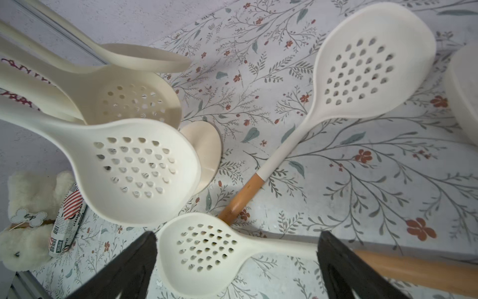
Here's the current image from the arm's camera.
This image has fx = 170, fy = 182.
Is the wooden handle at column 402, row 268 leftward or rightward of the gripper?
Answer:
Right
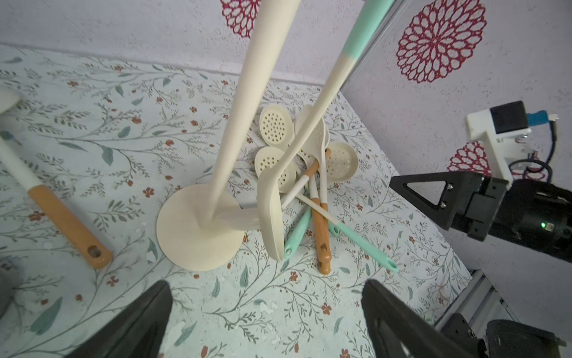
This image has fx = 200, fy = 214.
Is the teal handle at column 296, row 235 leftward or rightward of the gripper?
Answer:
Right
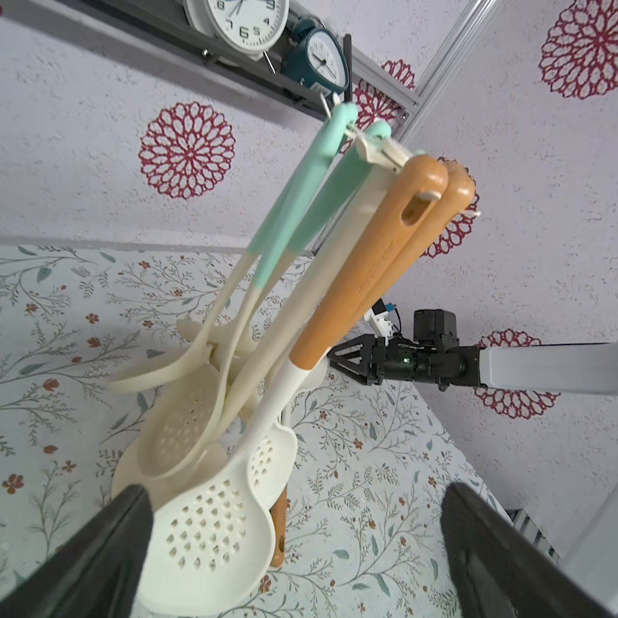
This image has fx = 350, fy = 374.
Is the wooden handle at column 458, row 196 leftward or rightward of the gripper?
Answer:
Right
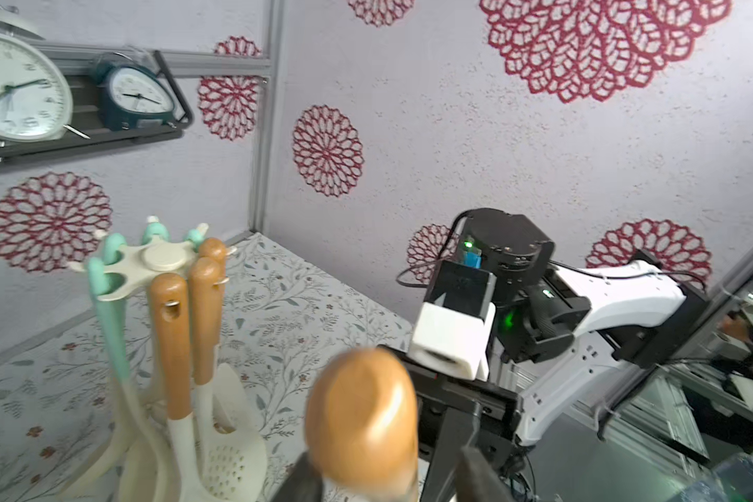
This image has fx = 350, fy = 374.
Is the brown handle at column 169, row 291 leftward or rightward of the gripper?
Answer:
Left
